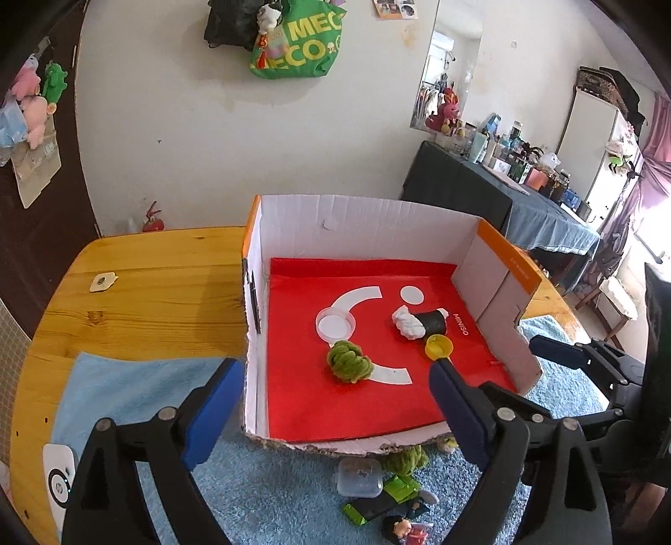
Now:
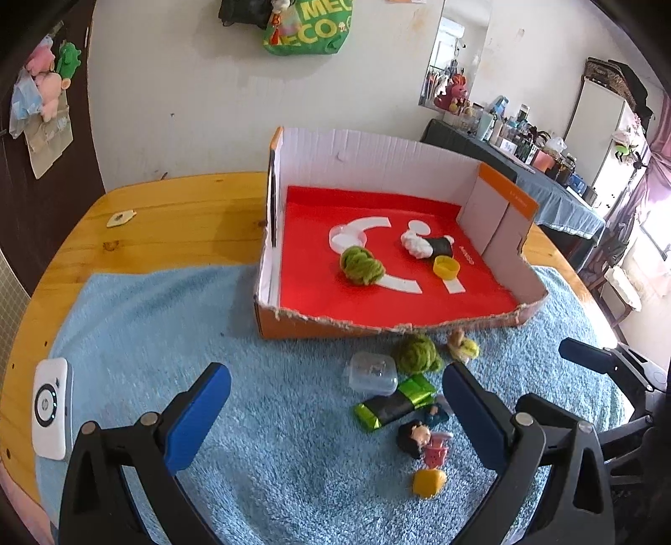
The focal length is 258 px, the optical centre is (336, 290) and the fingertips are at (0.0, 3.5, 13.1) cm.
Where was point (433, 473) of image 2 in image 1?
out of view
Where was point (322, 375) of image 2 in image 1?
[313, 478]
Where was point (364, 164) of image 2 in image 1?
[353, 231]
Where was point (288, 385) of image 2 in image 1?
[281, 488]
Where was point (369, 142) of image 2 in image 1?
[358, 206]
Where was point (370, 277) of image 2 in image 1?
[358, 378]
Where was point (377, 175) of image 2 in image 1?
[367, 241]
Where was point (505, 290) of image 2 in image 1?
[499, 363]
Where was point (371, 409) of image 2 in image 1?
[358, 510]
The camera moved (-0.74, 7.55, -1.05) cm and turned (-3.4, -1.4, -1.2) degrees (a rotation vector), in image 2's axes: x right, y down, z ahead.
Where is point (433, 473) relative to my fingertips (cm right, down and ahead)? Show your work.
In image 1: out of view, so can't triangulate
Depth: about 12.8 cm
Right of the camera: about 6.3 cm
Down from the camera: about 11.8 cm
From the fingertips = (right, down, depth) - fingertips = (6.3, 11.8, 12.8) - (0.0, 3.5, 13.1) = (6.3, 8.3, -0.3) cm
If I closed now, would that point be between the fingertips? no
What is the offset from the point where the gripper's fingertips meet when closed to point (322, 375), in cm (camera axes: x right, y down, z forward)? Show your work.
In image 1: (313, 478)
Lens distortion: too large to triangulate
Depth: about 18.4 cm
Right of the camera: about -1.0 cm
Down from the camera: about 6.3 cm
From the fingertips = (right, down, depth) - fingertips = (-1.0, 6.3, 18.4) - (0.0, 3.5, 13.1) = (-1.0, 2.8, 5.3) cm
If I closed now, would that point be between the fingertips? no
